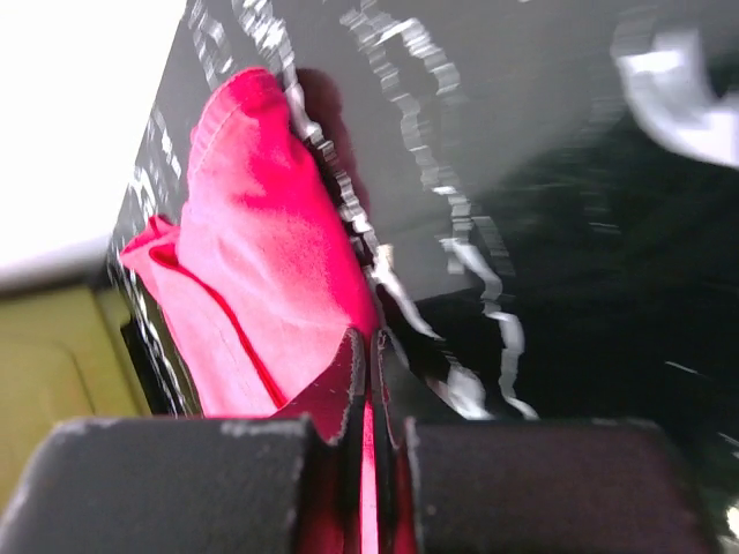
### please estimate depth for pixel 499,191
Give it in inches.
4.0

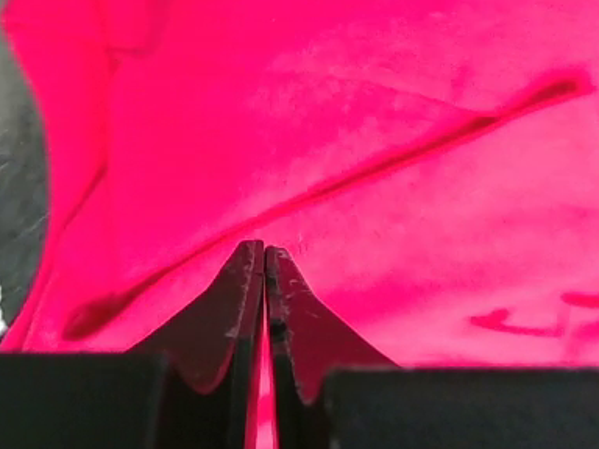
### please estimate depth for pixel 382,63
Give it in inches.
6.5

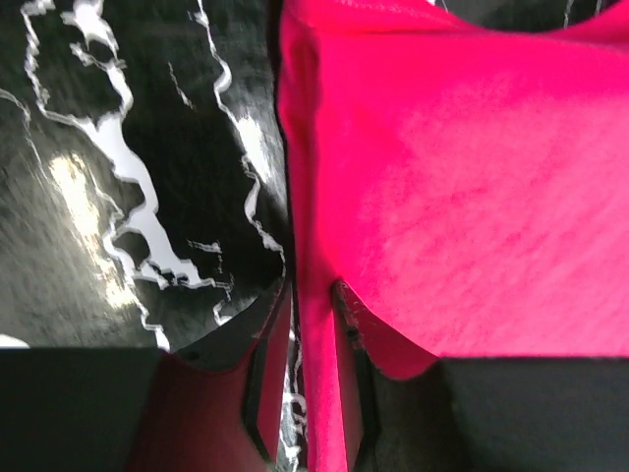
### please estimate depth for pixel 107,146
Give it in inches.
4.4

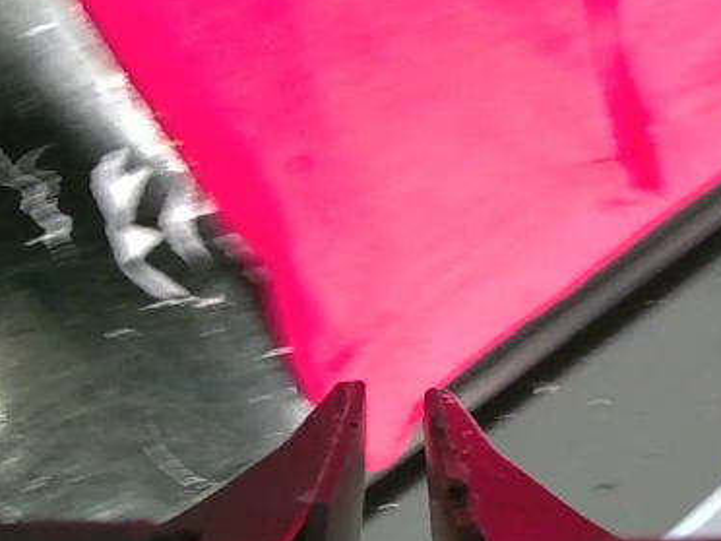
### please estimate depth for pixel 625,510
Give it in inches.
11.1

